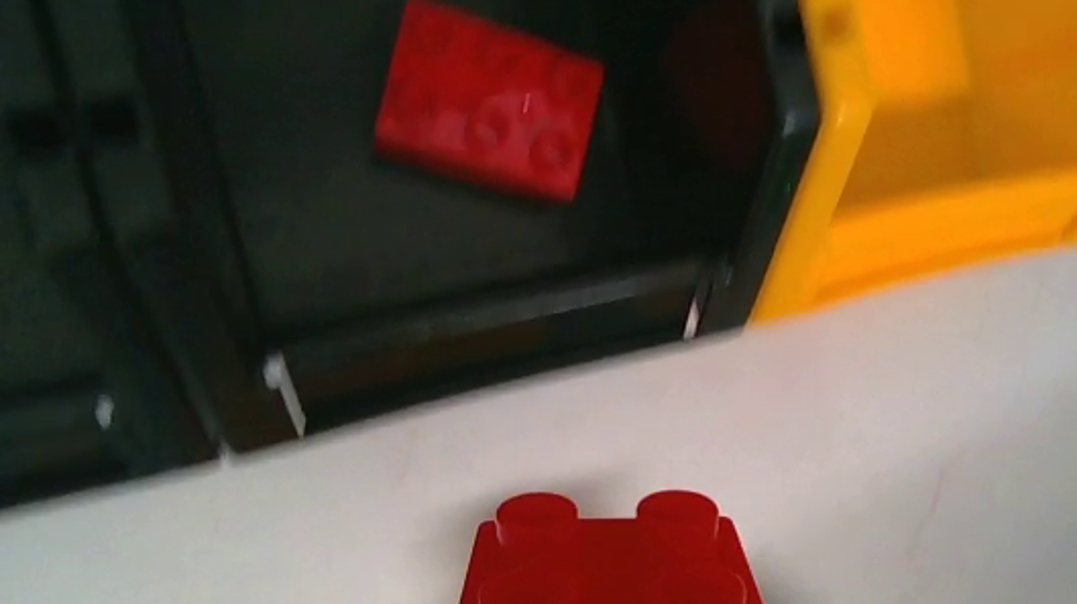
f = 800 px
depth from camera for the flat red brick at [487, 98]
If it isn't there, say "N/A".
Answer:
Maybe 185mm.
